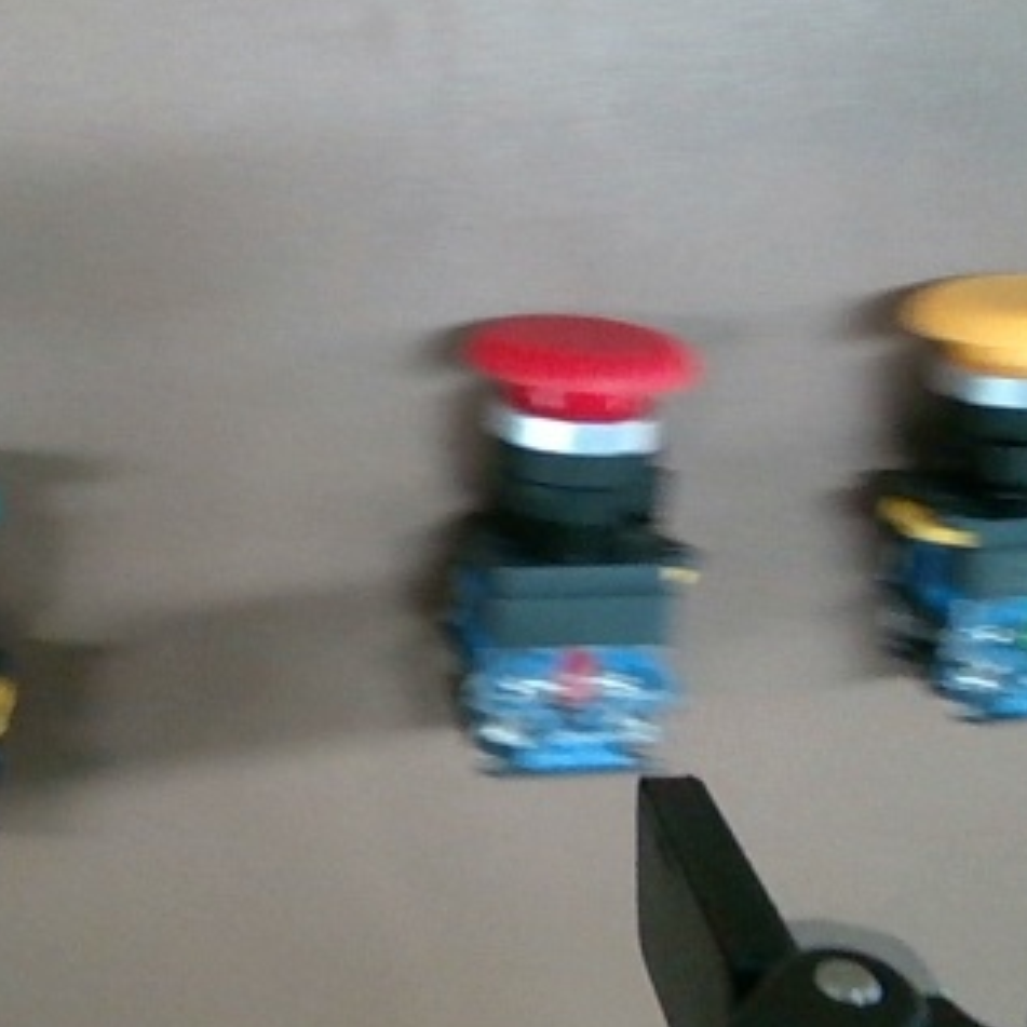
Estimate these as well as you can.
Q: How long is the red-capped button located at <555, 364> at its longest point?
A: 3.7cm
